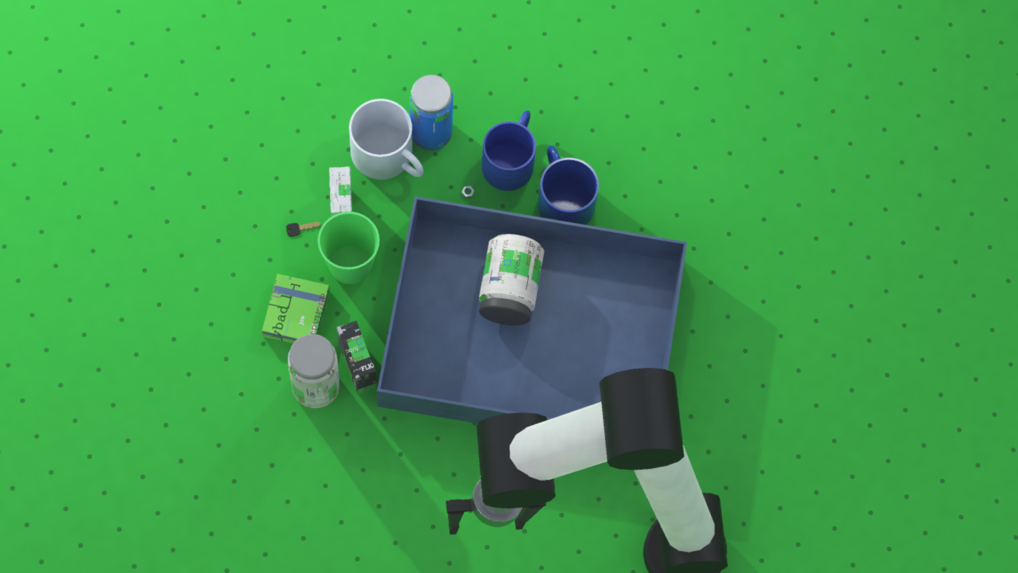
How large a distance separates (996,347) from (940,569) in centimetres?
34.8

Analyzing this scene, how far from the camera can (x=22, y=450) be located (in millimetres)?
3484

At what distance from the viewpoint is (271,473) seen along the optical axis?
3.485m

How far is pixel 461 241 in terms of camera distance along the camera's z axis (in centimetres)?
361.1

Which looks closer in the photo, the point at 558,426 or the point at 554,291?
the point at 558,426

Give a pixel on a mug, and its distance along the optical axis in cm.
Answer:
[382,140], 366.0 cm

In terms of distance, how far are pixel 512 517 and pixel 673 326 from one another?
1.716 feet

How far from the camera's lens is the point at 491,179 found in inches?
142.62

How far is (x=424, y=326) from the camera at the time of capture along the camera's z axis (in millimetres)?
3564

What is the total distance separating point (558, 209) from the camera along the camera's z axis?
11.647ft

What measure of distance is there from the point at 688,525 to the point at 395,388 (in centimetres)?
55.8

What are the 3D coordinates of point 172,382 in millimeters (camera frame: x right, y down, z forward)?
(-483, 138, 3525)

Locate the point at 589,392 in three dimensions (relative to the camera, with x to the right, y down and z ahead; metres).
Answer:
(0.116, 0.153, 3.539)

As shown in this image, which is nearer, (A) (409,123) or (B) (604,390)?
(B) (604,390)

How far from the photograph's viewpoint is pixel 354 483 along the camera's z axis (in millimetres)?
3484

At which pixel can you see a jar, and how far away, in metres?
(431, 112), 3.528 metres

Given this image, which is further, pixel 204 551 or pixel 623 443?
pixel 204 551

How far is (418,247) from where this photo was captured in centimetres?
360.5

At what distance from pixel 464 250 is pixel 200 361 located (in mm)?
418
